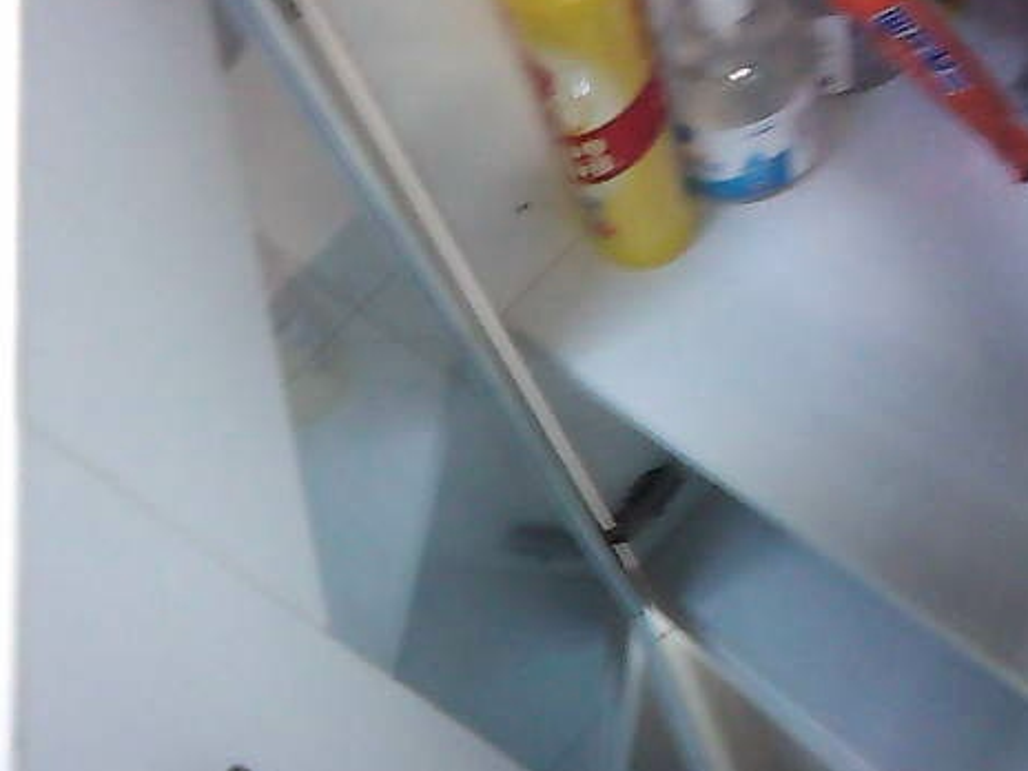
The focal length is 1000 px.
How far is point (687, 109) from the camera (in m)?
0.503
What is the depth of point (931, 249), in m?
0.522
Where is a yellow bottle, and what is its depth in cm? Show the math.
Position in the image: (594, 87)
Endpoints: (538, 95), (654, 66)
Span in the image = sqrt((654 - 538)^2 + (95 - 66)^2) = 120 px
Physical span: about 5.4 cm
Distance = focal length * physical span / span in the image = 1000 * 5.4 / 120 = 45.0 cm
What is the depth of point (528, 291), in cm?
59.3
